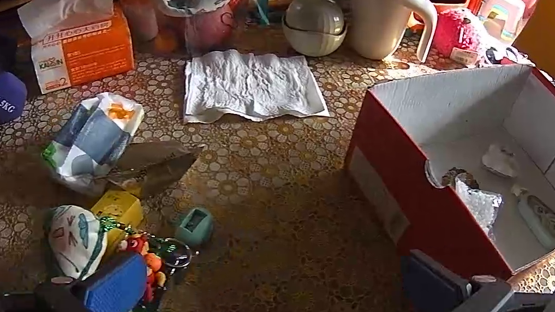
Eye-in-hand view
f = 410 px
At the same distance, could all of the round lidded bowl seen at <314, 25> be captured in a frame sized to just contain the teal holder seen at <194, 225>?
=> no
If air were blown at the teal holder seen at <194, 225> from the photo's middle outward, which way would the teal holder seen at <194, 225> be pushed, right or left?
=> left
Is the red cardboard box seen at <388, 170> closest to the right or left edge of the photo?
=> right
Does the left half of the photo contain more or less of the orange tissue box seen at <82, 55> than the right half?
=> more
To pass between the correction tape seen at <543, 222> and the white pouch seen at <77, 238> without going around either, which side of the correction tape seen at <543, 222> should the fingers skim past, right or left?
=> left
